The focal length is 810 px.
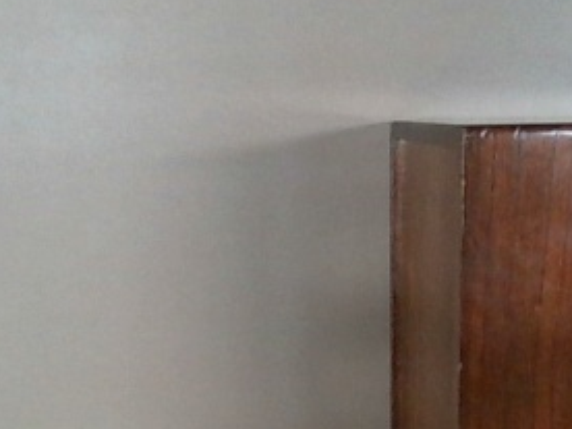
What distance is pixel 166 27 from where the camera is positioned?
1.845ft

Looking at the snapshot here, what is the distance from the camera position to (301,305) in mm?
588

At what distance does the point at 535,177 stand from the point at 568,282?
53 mm

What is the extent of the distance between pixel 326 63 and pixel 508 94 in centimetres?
13.1

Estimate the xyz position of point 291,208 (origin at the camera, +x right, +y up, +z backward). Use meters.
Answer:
(0.004, 0.004, -0.580)

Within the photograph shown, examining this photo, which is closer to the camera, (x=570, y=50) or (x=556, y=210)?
(x=556, y=210)

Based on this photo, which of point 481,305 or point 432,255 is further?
point 432,255

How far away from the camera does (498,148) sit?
36.7 centimetres

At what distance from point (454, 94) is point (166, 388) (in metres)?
0.299

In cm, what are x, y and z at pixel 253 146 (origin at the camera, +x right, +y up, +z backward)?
(-2.3, 4.8, -57.3)

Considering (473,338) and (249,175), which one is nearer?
(473,338)

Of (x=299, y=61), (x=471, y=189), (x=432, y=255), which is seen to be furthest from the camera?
(x=299, y=61)

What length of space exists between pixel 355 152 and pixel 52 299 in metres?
0.243

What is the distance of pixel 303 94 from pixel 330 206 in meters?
0.081

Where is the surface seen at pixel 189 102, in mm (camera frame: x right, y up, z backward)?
(-67, 77, -569)

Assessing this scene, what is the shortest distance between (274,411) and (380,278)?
0.128 meters

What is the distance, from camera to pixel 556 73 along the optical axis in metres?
0.573

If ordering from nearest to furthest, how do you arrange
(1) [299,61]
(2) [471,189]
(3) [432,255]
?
(2) [471,189] → (3) [432,255] → (1) [299,61]

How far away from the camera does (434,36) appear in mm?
568

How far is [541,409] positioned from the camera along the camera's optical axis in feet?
1.255

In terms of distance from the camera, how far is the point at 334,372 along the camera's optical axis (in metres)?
0.595

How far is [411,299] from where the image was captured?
0.505 metres

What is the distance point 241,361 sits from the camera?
59.2cm
